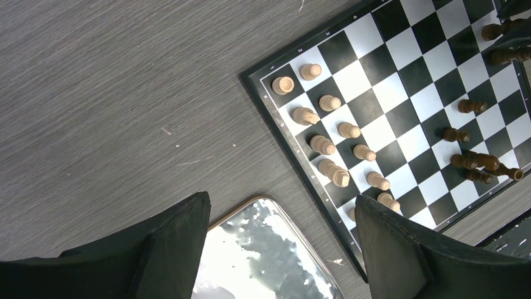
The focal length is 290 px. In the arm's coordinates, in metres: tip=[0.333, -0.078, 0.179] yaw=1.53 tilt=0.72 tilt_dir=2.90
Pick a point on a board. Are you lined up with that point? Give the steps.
Board: pixel (398, 51)
Going straight down, the gripper lands at: (255, 154)
Error right in the picture ~ 0.146 m
Error up in the picture ~ 0.106 m
Picture right, in the arm's axes = (cos(yaw), sin(yaw)) = (cos(1.53), sin(1.53)) = (0.041, 0.999)
Picture up, in the arm's axes = (-sin(yaw), cos(yaw)) = (-0.999, 0.041)
Move = error right * picture right + error up * picture up = 0.146 * (0.041, 0.999) + 0.106 * (-0.999, 0.041) = (-0.100, 0.150) m
Goal = tip + move = (0.333, -0.078) + (-0.100, 0.150) = (0.233, 0.072) m
Length of the move = sqrt((-0.100)**2 + 0.150**2) = 0.180 m
Lined up (within 0.02 m)? 0.180 >= 0.02, so no
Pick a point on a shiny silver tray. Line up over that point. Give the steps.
Shiny silver tray: pixel (265, 283)
Going straight down, the gripper lands at: (255, 154)
Error right in the picture ~ 0.009 m
Error up in the picture ~ -0.154 m
Picture right, in the arm's axes = (cos(yaw), sin(yaw)) = (cos(1.53), sin(1.53)) = (0.041, 0.999)
Picture up, in the arm's axes = (-sin(yaw), cos(yaw)) = (-0.999, 0.041)
Move = error right * picture right + error up * picture up = 0.009 * (0.041, 0.999) + (-0.154) * (-0.999, 0.041) = (0.154, 0.003) m
Goal = tip + move = (0.333, -0.078) + (0.154, 0.003) = (0.487, -0.075) m
Length of the move = sqrt(0.154**2 + 0.003**2) = 0.154 m
Lined up already (within 0.02 m)? 0.154 >= 0.02, so no
